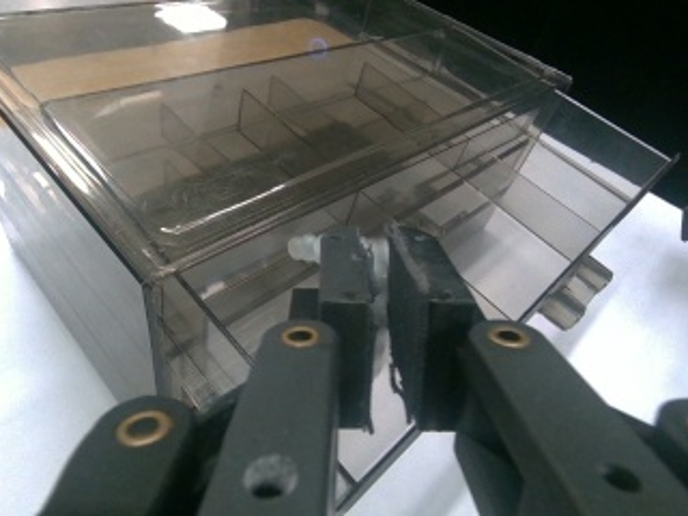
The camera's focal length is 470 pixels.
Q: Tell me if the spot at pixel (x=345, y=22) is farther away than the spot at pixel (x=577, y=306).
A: yes
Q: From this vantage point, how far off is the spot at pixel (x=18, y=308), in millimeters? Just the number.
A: 195
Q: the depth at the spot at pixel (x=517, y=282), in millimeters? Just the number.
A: 285
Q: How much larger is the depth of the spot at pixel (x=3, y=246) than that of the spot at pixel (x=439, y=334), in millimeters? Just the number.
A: 136
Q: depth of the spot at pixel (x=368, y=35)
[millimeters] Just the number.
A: 266
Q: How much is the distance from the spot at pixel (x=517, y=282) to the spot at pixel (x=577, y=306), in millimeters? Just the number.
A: 141
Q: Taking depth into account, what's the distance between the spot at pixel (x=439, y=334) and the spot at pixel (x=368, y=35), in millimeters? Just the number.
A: 234
